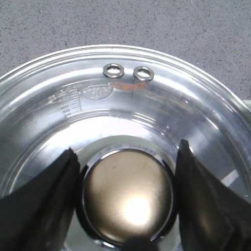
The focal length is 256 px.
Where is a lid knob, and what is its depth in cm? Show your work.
Position in the image: (126, 201)
Edge pixels: (82, 203), (172, 189)
Apparent span = sqrt((172 - 82)^2 + (203 - 189)^2) = 91 px
Actual span: about 3.7 cm
Depth = focal length * actual span / apparent span = 256 * 3.7 / 91 = 10.4 cm
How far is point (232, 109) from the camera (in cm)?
20.1
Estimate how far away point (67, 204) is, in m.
0.100
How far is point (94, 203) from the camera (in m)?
0.103
